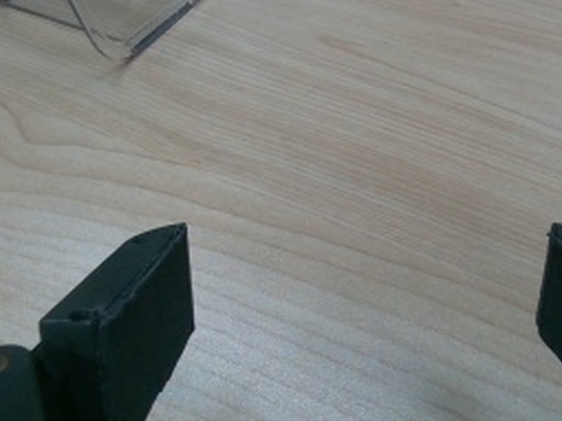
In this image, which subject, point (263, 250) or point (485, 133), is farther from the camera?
point (485, 133)

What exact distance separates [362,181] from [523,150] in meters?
0.063

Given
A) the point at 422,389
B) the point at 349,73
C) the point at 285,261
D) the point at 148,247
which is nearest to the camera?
the point at 148,247

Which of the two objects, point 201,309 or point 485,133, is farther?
point 485,133

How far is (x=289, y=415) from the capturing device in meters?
0.121

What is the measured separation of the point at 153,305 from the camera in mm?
79

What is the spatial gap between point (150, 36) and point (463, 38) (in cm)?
14.1

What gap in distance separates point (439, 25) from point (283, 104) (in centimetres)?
9.1

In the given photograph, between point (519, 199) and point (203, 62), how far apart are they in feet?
0.451

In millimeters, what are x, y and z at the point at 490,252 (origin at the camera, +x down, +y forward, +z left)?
(13, 146, -67)

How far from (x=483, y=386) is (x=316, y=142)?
100 millimetres

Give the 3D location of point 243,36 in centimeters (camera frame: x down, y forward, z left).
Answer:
(-7.8, 21.8, 1.6)

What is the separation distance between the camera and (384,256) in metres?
0.147

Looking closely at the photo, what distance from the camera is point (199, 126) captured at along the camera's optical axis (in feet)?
0.606

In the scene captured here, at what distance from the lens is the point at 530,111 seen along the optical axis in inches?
7.20

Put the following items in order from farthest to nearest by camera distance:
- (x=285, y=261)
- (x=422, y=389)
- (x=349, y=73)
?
(x=349, y=73) > (x=285, y=261) > (x=422, y=389)

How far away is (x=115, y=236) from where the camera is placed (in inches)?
6.16

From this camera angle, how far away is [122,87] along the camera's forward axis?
20.0 centimetres

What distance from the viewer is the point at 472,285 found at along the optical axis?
0.459ft

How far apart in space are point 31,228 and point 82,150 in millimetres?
34

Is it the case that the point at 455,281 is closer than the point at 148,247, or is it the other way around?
the point at 148,247

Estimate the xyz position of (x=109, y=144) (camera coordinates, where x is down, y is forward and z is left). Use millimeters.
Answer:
(-24, 181, 62)

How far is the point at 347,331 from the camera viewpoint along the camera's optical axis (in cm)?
13.3
